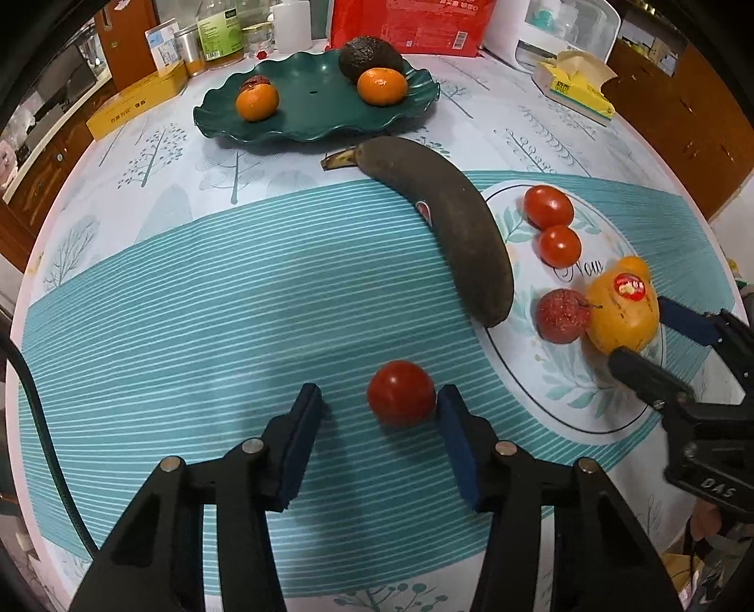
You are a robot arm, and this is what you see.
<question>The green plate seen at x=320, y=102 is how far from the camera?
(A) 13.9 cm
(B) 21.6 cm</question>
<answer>(B)</answer>
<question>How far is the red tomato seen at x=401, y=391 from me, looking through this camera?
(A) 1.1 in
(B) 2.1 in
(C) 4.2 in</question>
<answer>(C)</answer>
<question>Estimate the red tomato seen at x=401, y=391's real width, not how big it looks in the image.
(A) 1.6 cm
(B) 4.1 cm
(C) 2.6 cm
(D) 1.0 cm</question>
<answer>(C)</answer>
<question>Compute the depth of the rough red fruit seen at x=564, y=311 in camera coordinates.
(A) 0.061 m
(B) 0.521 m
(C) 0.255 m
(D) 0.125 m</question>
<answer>(D)</answer>
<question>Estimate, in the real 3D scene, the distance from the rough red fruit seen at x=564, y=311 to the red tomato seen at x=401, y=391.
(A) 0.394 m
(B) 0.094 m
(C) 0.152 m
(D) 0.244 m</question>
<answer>(B)</answer>
